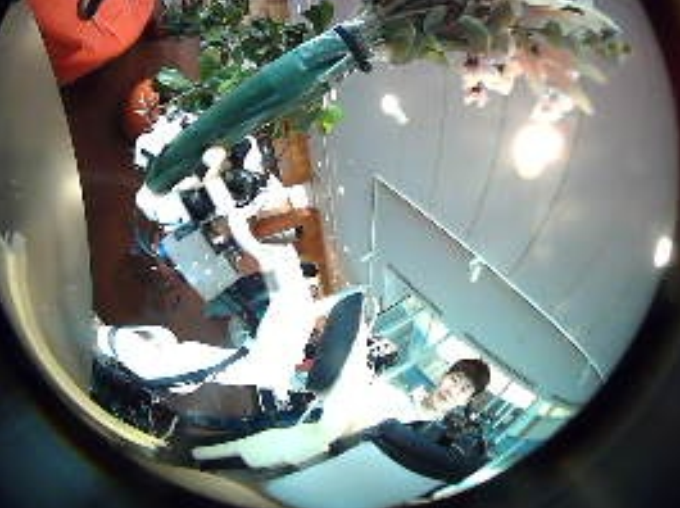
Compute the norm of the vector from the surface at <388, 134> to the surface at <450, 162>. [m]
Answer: 1.05 metres
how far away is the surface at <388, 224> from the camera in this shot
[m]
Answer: 3.26 metres
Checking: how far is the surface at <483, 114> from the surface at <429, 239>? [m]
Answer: 1.64 metres
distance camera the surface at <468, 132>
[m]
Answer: 1.24 metres
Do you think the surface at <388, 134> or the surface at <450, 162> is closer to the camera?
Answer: the surface at <450, 162>
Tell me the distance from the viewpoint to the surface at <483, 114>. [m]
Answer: 1.02 metres
